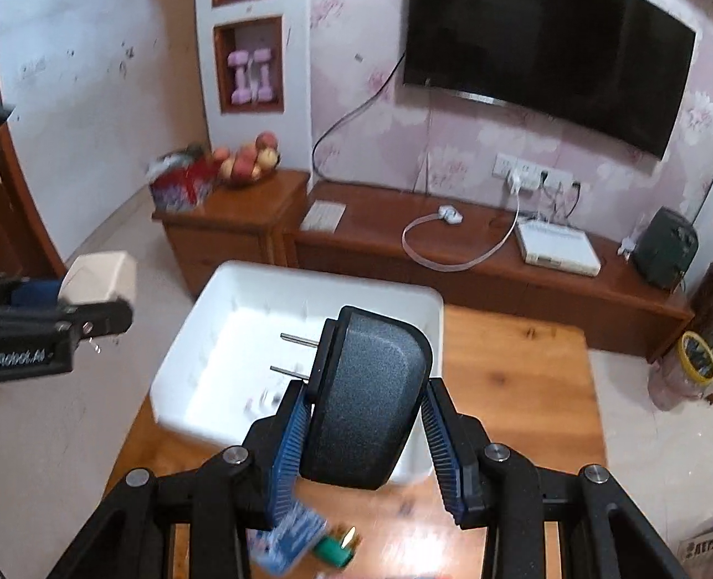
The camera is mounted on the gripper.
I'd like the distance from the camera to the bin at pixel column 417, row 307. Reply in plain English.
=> Looking through the camera, the bin at pixel column 417, row 307 is about 44cm away.
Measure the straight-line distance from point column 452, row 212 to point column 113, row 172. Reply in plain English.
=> As the crow flies, point column 452, row 212 to point column 113, row 172 is 202cm.
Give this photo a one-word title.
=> Gripping
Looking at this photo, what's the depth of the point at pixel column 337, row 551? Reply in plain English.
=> The point at pixel column 337, row 551 is at a depth of 25cm.
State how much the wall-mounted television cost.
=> The photo can't tell how much the television cost.
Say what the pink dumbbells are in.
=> The pink dumbbells are in a recessed wall niche.
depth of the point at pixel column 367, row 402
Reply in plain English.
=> Measured from the camera, the point at pixel column 367, row 402 is 10cm away.
